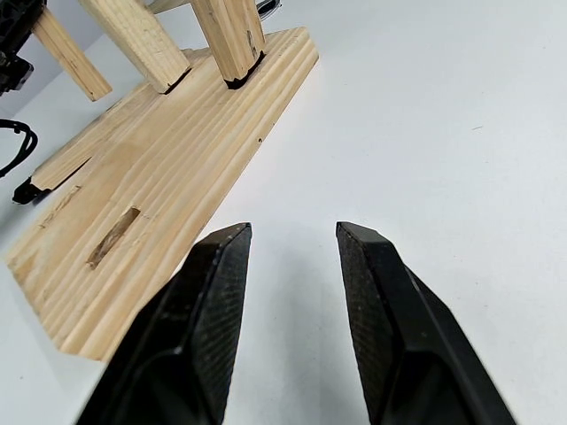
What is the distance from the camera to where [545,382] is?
0.270 ft

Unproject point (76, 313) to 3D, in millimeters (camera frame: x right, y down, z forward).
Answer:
(-115, 51, 146)

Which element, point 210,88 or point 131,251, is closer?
point 131,251

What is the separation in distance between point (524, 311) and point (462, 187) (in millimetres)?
58

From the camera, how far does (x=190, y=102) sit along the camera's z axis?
240 mm

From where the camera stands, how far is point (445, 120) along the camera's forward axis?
0.497ft

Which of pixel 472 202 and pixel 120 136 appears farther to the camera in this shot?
pixel 120 136

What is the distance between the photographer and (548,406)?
7.9cm

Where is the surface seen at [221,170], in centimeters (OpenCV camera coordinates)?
(-4.6, -3.4, 18.3)

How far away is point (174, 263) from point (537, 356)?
171 millimetres

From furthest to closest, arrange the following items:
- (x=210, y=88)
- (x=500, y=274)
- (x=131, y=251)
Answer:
1. (x=210, y=88)
2. (x=131, y=251)
3. (x=500, y=274)

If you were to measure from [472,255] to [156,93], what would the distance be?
319mm

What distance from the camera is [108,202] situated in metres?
0.201

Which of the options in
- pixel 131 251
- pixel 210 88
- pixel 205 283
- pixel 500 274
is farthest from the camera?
pixel 210 88

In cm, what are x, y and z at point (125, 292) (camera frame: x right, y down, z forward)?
(-9.2, 4.1, 15.2)

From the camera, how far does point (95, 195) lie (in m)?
0.215

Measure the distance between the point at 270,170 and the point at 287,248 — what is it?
6.3 centimetres

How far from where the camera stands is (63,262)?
18.2cm

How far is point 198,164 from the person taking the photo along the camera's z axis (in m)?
0.182

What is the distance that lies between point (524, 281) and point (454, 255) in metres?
0.024

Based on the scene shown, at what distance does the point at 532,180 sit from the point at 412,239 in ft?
0.188

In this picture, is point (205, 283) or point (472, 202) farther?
point (472, 202)

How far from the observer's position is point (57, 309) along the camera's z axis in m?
0.155
